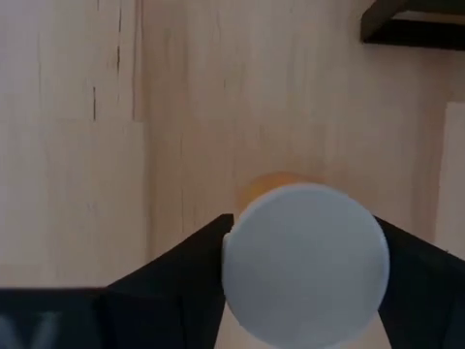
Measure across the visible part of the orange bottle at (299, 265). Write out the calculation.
Physical size ~ 4.4 cm
Endpoints: (224, 236), (383, 298)
Apparent size = sqrt((383 - 224)**2 + (298 - 236)**2) = 171 px
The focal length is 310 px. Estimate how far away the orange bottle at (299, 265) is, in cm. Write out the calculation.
Distance = focal length * physical size / apparent size = 310 * 4.4 / 171 = 8.0 cm
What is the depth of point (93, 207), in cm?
14.1
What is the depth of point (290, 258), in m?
0.078
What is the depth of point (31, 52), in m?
0.131
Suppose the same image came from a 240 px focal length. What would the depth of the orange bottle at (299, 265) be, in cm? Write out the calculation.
Distance = focal length * physical size / apparent size = 240 * 4.4 / 171 = 6.2 cm
